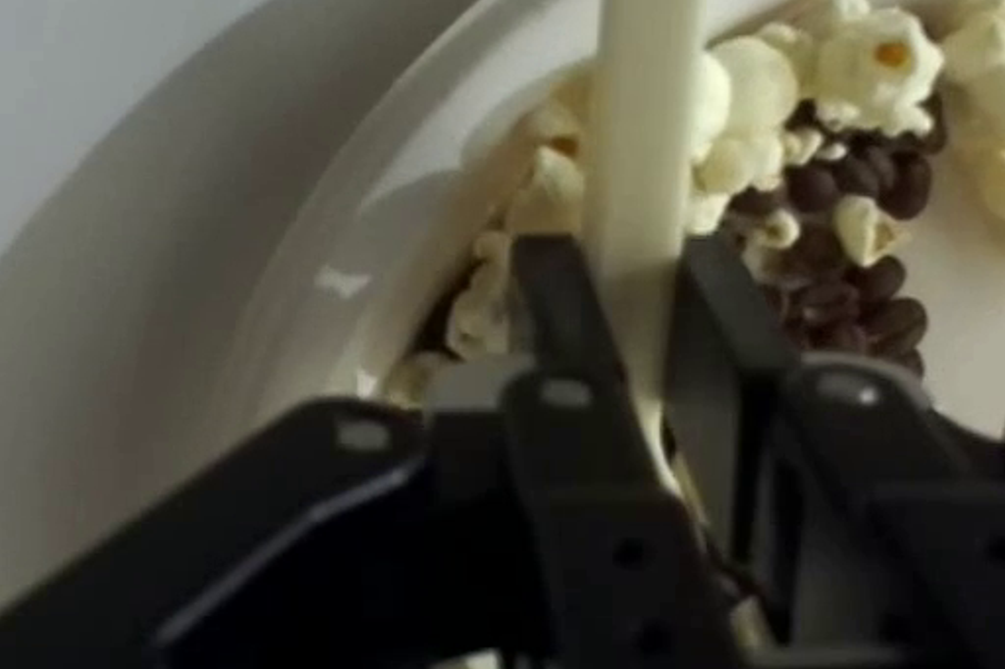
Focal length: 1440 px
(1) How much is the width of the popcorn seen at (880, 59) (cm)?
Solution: To fit around the popcorn seen at (880, 59), the fingers should spread 1.5 centimetres.
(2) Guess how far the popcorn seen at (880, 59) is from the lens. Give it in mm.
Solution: From the lens, the popcorn seen at (880, 59) is about 181 millimetres away.
